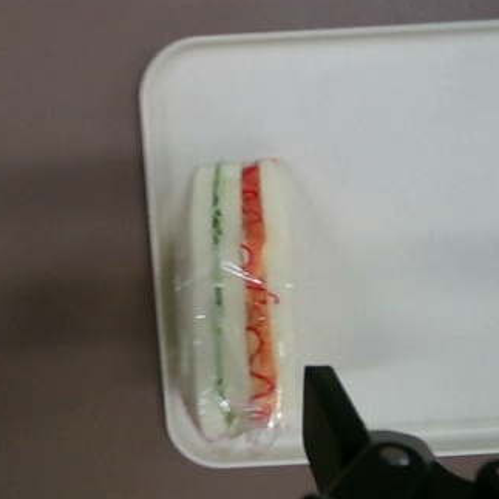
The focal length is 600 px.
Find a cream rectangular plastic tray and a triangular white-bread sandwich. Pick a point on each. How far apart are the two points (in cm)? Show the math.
Cream rectangular plastic tray: at (495, 175), depth ≈ 35.0 cm
Triangular white-bread sandwich: at (238, 329), depth ≈ 29.4 cm
Offset across the image ≈ 17.1 cm
Depth offset = 35.0 - 29.4 = 5.6 cm
Straight-line distance = √(offset across the image² + depth offset²) = √(17.1² + 5.6²) = 18.0 cm
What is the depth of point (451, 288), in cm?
36.4
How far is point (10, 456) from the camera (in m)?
0.391
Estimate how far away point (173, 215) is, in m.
0.356
